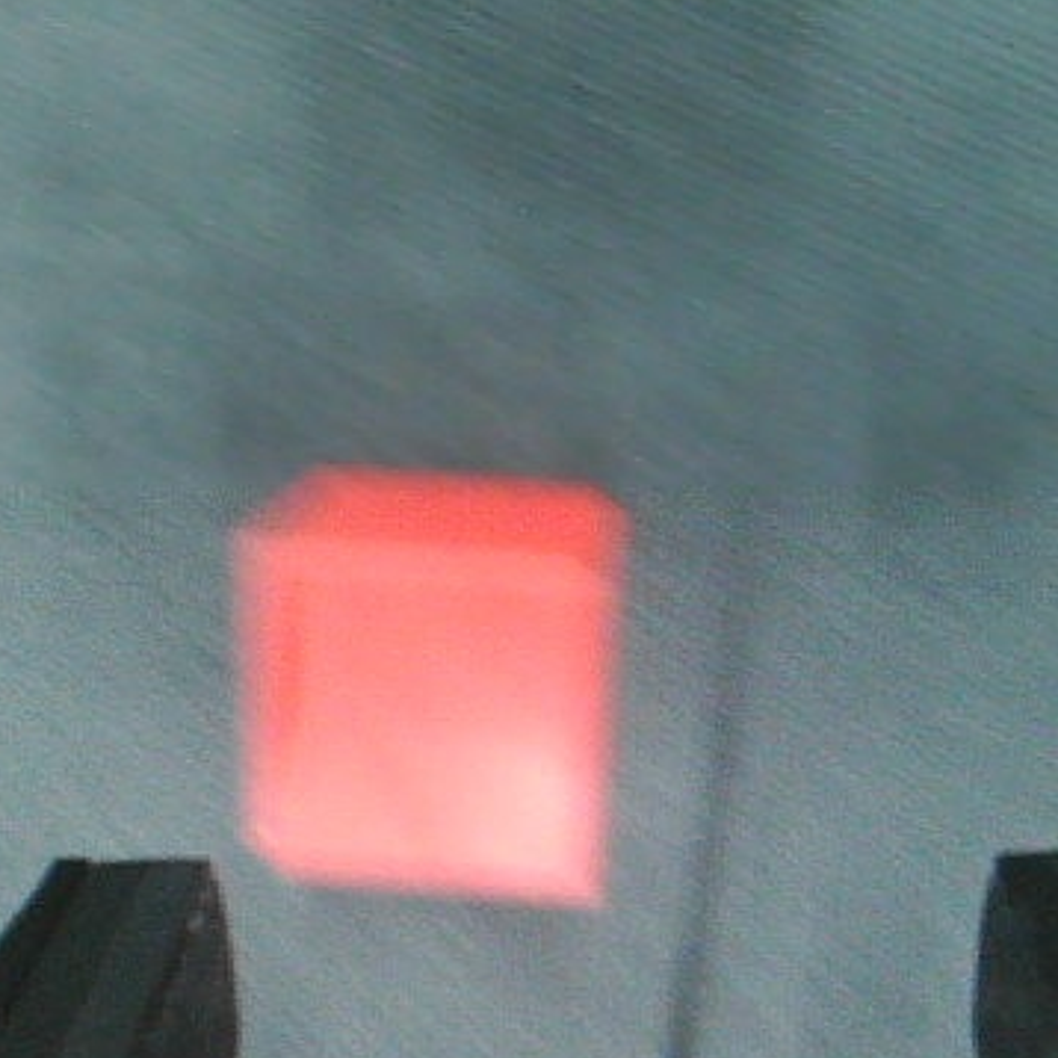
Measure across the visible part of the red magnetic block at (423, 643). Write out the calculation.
Physical span ≈ 4.6 cm
Edges: (407, 888), (434, 478)
Span in pixels = √((434 − 407)² + (888 − 478)²) = 411 px
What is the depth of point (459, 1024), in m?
0.184
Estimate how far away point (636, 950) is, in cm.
18.0
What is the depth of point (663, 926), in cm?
17.9
